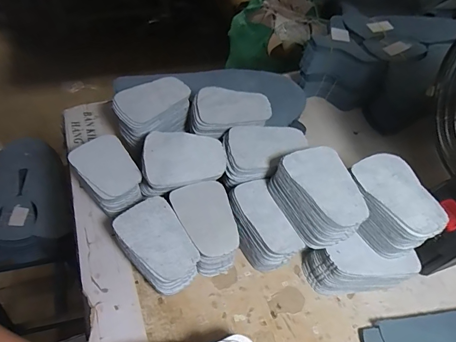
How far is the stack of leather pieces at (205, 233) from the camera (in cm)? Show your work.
Edge pixels: (189, 184), (225, 272)
Physical span ≈ 11.2 cm
Span in pixels = √((225 − 189)² + (272 − 184)²) = 95 px
Focal length ≈ 350 px
Distance = focal length × physical span ÷ span in pixels = 350 × 11.2 ÷ 95 = 41.3 cm
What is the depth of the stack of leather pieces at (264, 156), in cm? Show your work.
Edge pixels: (223, 144), (308, 144)
Physical span ≈ 10.7 cm
Span in pixels = 308 − 223 = 85 px
Distance = focal length × physical span ÷ span in pixels = 350 × 10.7 ÷ 85 = 44.1 cm
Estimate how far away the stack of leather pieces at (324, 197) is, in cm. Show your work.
Edge pixels: (291, 153), (346, 239)
Physical span ≈ 11.1 cm
Span in pixels = √((346 − 291)² + (239 − 153)²) = 102 px
Distance = focal length × physical span ÷ span in pixels = 350 × 11.1 ÷ 102 = 38.1 cm
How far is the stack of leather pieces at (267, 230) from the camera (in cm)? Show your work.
Edge pixels: (236, 185), (283, 263)
Physical span ≈ 10.9 cm
Span in pixels = √((283 − 236)² + (263 − 185)²) = 91 px
Distance = focal length × physical span ÷ span in pixels = 350 × 10.9 ÷ 91 = 41.9 cm
